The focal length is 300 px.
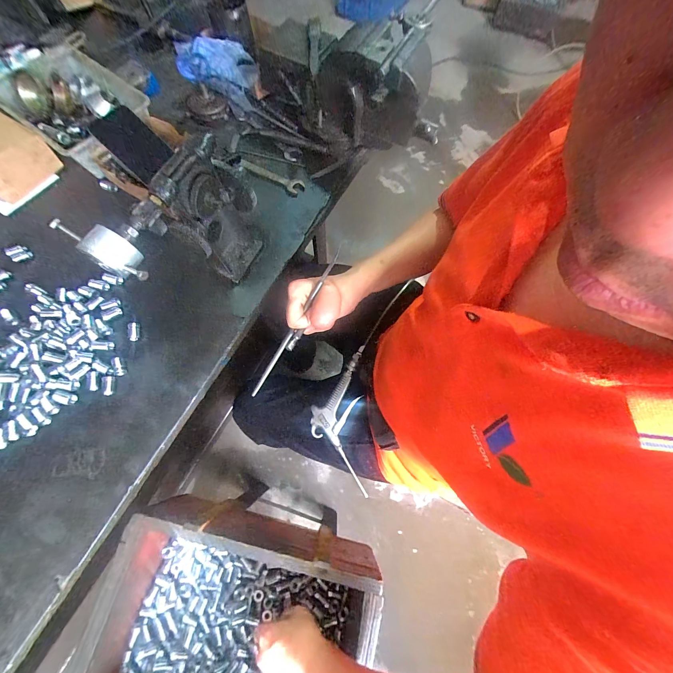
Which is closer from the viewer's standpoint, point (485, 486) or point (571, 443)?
point (571, 443)

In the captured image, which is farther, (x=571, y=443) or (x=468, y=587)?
(x=468, y=587)

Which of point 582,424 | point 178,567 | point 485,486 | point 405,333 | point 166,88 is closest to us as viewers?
point 582,424

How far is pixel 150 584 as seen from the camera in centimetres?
46.3

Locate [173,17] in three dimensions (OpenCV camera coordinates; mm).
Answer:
(-354, -695, 651)

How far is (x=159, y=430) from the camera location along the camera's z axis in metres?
0.415

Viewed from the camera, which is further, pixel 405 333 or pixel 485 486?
pixel 405 333

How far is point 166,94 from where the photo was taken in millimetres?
566

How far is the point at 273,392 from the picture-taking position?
1.907 feet

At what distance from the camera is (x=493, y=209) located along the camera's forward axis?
0.248 metres

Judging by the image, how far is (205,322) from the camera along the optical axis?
1.489 ft

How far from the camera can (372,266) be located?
378 mm

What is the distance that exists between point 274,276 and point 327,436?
29.1 centimetres

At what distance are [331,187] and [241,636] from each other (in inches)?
30.32

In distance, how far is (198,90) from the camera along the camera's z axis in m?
0.567

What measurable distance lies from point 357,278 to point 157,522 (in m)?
0.432

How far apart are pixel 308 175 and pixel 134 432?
0.515 metres

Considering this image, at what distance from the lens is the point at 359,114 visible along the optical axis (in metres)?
0.537

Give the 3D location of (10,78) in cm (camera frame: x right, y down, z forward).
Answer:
(-55.9, -44.2, 51.4)

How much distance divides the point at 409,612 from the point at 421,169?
1.677 meters

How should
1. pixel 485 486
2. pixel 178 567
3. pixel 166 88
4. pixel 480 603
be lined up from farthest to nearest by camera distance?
pixel 480 603
pixel 166 88
pixel 178 567
pixel 485 486

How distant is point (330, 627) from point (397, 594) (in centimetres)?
46.8

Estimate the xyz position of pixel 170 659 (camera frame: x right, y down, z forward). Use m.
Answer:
(-0.244, 0.472, 0.438)
